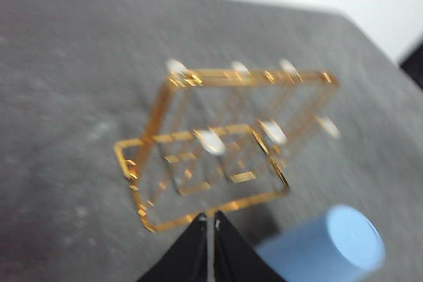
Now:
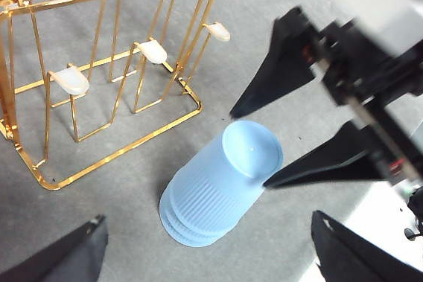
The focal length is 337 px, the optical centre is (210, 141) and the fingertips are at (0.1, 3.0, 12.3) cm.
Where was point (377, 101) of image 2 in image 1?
out of view
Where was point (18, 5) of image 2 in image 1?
[193, 80]
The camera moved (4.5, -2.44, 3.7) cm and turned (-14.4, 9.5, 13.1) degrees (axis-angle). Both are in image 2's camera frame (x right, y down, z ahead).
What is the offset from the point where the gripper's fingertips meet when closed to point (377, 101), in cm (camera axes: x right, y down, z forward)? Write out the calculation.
Same point in image 1: out of view, so can't triangulate
Estimated depth ≈ 22.8 cm
Right of the camera = (x - centre x) × depth / focal length = (377 - 210) × 22.8 / 337 = 11.3 cm
Down from the camera = (y - centre y) × depth / focal length = (101 - 141) × 22.8 / 337 = -2.7 cm
Offset = (right, down, depth) - fingertips = (11.3, -2.7, 22.8) - (0.1, 3.0, 12.3) = (11.2, -5.7, 10.5) cm
Is that point where the fingertips would close? no
